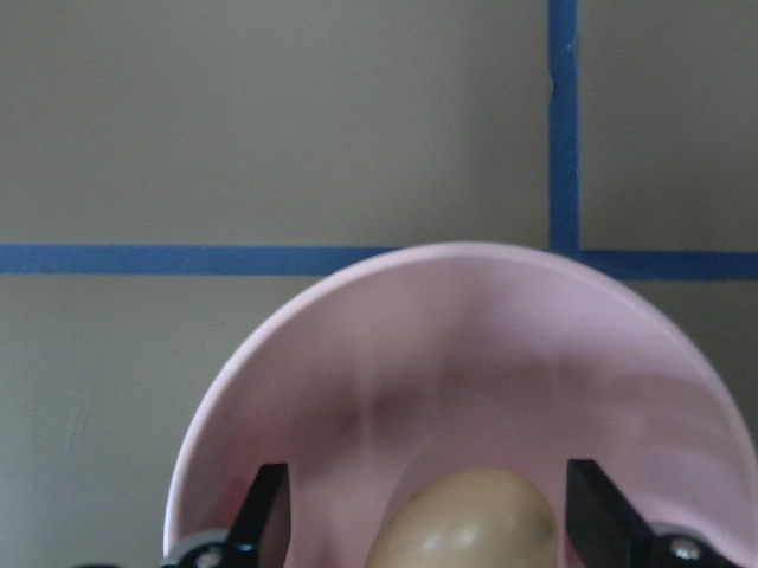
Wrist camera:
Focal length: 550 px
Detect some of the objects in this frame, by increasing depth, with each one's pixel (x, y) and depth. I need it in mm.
1. beige round object: [482, 517], 161 mm
2. pink bowl: [392, 373], 169 mm

